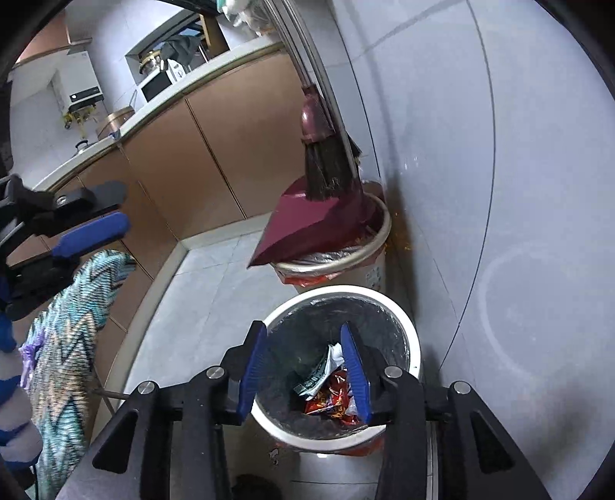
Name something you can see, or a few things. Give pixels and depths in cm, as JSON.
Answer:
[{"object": "white bin", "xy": [407, 327], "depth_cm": 27.9}]

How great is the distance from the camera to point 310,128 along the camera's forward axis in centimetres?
31.0

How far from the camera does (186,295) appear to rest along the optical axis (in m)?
0.936

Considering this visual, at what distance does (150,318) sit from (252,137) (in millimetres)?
899

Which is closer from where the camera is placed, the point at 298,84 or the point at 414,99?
the point at 414,99

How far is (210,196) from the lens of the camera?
100.6cm

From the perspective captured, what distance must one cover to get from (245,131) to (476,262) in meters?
0.883

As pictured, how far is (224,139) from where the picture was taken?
83.2cm

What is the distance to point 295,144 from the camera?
84.6 cm

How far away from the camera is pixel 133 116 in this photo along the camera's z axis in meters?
0.720

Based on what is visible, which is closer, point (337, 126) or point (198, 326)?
point (337, 126)

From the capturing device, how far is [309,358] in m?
0.416

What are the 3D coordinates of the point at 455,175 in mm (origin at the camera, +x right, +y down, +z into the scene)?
(132, -69, 175)

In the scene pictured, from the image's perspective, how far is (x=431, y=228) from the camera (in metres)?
0.294

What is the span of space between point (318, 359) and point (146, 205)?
109.3 cm

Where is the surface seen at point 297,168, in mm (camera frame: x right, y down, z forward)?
(-41, -325, 912)

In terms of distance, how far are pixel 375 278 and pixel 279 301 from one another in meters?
0.377
